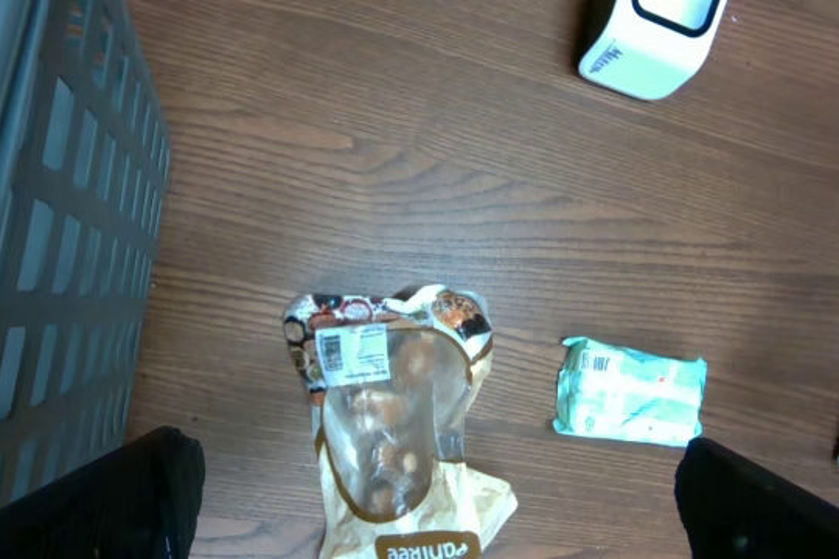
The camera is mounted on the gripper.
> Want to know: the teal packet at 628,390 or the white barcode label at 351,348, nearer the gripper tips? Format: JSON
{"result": "white barcode label"}
